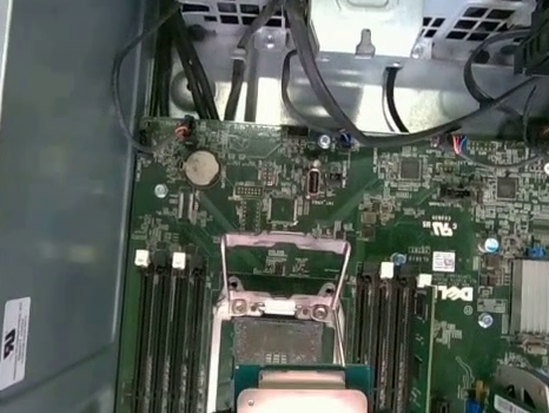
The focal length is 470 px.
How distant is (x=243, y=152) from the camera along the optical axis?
28.1cm

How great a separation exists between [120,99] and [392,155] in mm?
158

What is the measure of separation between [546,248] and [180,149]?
0.225m

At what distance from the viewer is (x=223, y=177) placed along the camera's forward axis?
27.9cm

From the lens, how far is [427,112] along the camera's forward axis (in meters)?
0.298

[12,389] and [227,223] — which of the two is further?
[227,223]

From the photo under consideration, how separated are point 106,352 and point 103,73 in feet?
0.477

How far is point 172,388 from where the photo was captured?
0.856 ft

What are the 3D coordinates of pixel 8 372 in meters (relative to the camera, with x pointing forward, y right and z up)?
(0.157, -0.092, -0.057)

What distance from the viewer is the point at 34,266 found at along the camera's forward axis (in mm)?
171

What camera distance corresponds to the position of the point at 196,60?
0.296 m

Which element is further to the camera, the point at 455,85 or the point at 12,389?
the point at 455,85

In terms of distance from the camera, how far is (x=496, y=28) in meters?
0.279

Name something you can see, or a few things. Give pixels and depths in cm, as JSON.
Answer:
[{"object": "PC case", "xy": [53, 181], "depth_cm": 18.1}, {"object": "open mobo socket", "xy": [285, 336], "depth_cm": 26.5}]

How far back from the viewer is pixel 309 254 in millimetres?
273

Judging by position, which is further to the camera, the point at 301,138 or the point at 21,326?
the point at 301,138

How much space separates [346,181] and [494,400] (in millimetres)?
143

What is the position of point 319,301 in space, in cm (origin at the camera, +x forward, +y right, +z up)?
(26.7, 2.6, -5.5)
